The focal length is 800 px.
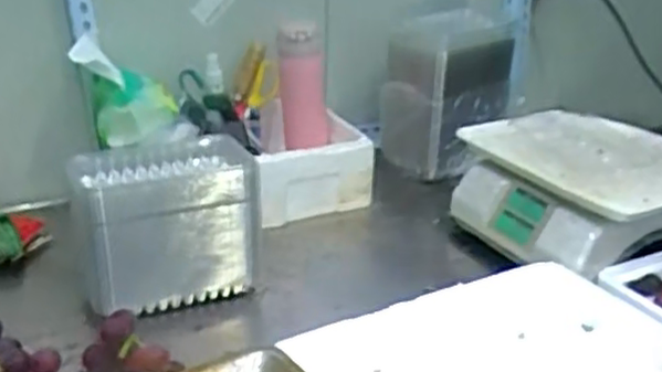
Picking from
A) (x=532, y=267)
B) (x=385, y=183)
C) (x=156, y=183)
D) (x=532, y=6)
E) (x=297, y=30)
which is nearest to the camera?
(x=156, y=183)

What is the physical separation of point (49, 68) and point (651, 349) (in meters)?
0.770

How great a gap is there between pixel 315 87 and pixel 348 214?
0.614ft

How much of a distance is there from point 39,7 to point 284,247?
0.425m

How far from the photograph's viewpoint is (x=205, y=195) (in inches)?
32.95

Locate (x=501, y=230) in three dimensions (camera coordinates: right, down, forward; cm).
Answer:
(22.2, 5.8, 103.6)

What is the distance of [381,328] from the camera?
0.809 meters

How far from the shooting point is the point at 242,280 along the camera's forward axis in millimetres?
899

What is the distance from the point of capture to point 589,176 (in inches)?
39.40

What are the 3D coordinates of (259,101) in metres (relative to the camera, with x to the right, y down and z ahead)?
(-0.107, -0.126, 1.183)

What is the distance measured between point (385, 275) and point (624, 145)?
37.1 centimetres

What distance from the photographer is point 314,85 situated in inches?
44.63

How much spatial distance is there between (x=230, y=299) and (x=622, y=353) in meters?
0.421

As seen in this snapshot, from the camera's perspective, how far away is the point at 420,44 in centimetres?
133.5

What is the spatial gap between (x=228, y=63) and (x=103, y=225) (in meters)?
0.462

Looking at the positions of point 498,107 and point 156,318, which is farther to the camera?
point 498,107

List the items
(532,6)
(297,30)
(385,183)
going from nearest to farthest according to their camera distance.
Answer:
1. (297,30)
2. (385,183)
3. (532,6)

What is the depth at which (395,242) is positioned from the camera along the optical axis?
1.085 metres

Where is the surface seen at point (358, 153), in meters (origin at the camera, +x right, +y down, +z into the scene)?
(0.038, -0.044, 1.101)

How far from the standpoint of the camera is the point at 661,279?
909 mm

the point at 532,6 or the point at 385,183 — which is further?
the point at 532,6

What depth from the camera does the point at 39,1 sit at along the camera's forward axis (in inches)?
38.41
